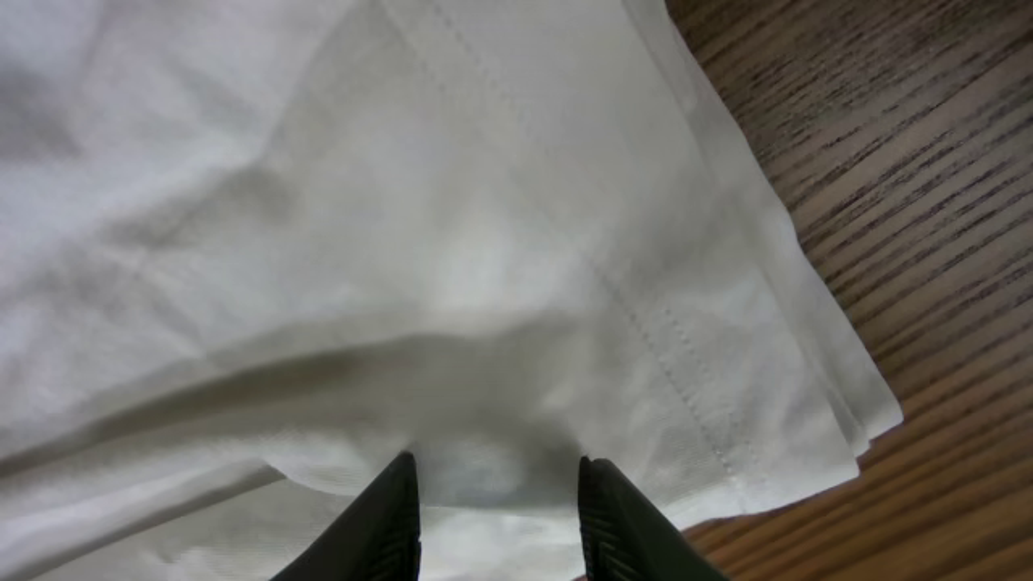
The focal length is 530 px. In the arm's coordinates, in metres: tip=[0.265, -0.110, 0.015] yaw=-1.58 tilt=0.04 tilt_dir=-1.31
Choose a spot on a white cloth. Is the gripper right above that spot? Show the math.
White cloth: at (396, 226)
Going straight down, the gripper lands at: (507, 397)
Error right in the image ≈ -0.021 m
Error up in the image ≈ 0.041 m
Image right, in the arm's axes = (cos(yaw), sin(yaw)) = (cos(-1.58), sin(-1.58)) = (-0.009, -1.000)
Image up, in the arm's axes = (-sin(yaw), cos(yaw)) = (1.000, -0.009)
Move = error right * image right + error up * image up = -0.021 * (-0.009, -1.000) + 0.041 * (1.000, -0.009) = (0.041, 0.021) m
Goal = tip + move = (0.265, -0.110) + (0.041, 0.021) = (0.306, -0.089) m
Length of the move = sqrt(0.041^2 + 0.021^2) = 0.046 m
Lined up (within 0.02 m)? 0.046 >= 0.02, so no
